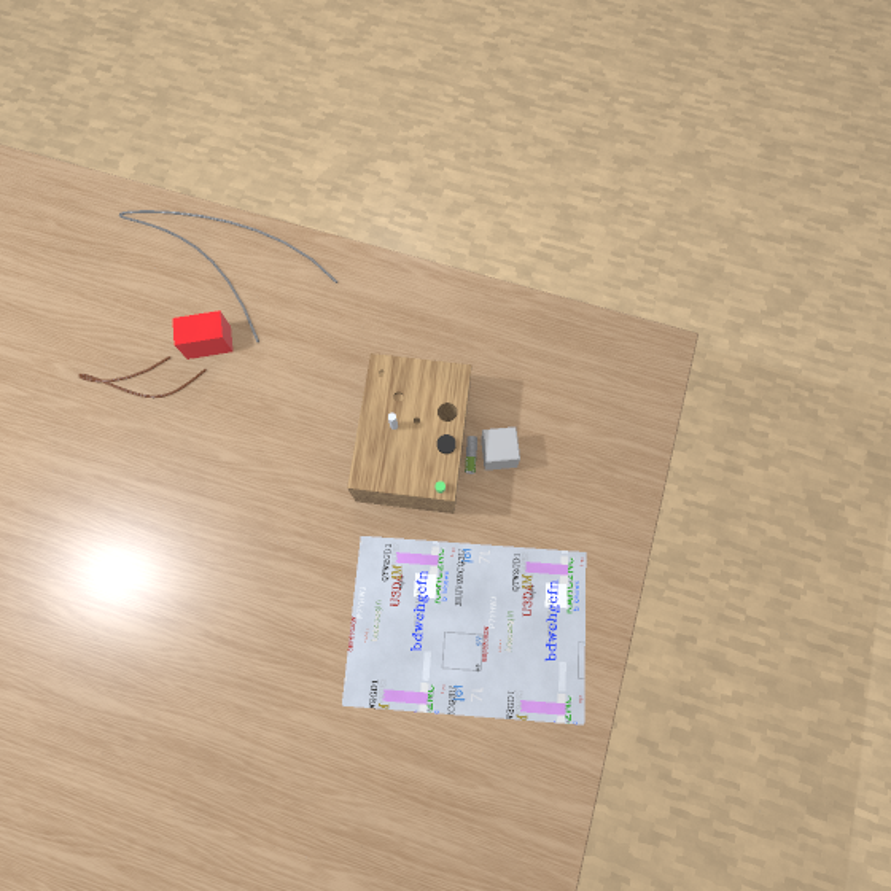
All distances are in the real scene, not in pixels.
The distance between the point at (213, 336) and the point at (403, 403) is 28.8 centimeters.
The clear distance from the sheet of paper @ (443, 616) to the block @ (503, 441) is 10.1 centimeters.
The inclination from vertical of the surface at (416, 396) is 90°.
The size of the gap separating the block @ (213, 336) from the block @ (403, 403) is 21.2 centimeters.
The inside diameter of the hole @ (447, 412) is 2.6 centimeters.
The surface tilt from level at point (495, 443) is 0°.
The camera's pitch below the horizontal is 73°.
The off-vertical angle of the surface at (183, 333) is 90°.
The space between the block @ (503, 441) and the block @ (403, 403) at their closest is 2.4 centimeters.
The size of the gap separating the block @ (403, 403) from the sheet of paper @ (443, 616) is 3.8 centimeters.
